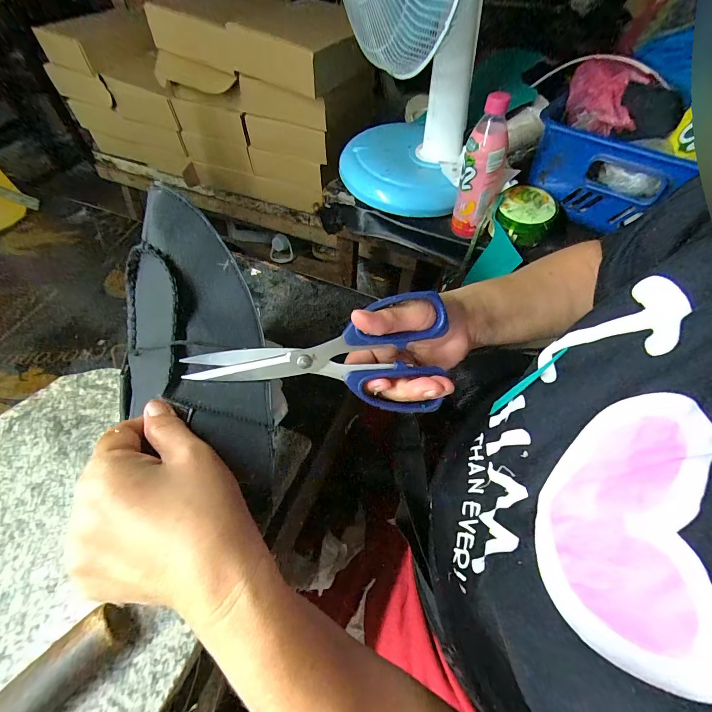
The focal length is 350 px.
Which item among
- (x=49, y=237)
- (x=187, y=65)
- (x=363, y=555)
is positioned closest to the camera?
(x=363, y=555)

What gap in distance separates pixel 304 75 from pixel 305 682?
0.820 m

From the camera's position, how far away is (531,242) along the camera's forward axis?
59.7cm

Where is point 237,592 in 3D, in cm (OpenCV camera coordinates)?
(-5.4, 10.8, 15.8)

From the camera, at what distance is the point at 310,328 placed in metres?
0.400

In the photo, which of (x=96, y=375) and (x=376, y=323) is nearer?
(x=376, y=323)

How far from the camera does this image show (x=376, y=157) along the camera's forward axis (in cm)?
66.0

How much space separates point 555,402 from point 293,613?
19.6 cm

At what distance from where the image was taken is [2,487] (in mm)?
287

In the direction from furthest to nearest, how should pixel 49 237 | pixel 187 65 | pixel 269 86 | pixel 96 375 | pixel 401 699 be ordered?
pixel 187 65
pixel 269 86
pixel 49 237
pixel 96 375
pixel 401 699

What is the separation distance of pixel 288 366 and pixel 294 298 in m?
0.191

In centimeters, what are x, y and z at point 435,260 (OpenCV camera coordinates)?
(15.4, -18.5, 66.9)

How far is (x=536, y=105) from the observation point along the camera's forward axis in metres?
0.622

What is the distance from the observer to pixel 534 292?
31.6cm

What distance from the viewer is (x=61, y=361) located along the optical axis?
38.1cm

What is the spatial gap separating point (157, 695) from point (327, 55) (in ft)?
2.793

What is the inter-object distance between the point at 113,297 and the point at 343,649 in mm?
451

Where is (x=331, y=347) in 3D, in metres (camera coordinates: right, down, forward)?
(-0.018, -0.006, 0.250)

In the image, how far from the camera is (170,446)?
0.614 ft

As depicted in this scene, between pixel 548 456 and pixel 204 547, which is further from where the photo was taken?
pixel 548 456

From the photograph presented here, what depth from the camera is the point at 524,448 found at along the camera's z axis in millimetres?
245

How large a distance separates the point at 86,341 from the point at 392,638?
47.3 centimetres

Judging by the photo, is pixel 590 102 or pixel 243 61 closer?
pixel 590 102
